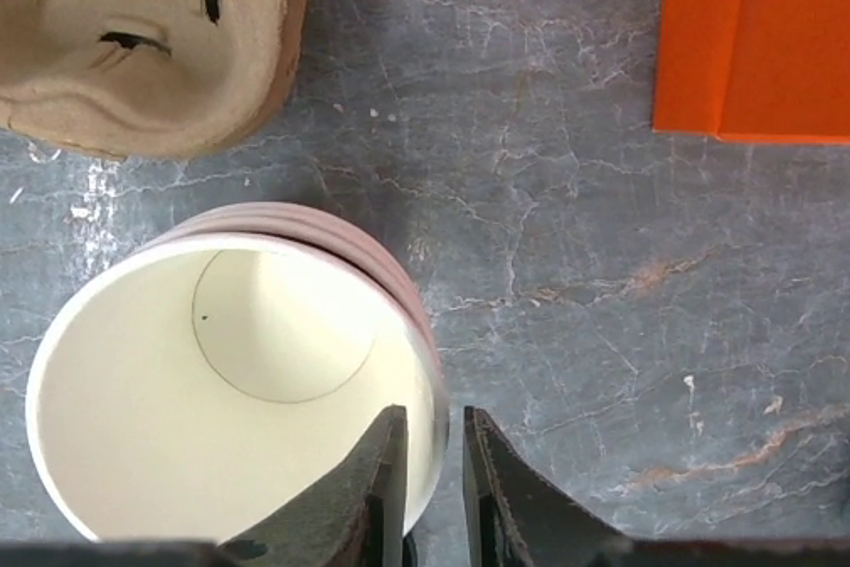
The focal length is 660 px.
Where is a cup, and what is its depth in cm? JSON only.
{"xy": [219, 369], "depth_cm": 20.7}
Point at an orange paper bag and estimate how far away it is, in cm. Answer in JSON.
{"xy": [810, 32], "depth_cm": 16.2}
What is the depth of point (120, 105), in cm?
17.5
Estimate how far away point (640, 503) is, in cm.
32.2
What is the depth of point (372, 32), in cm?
24.3
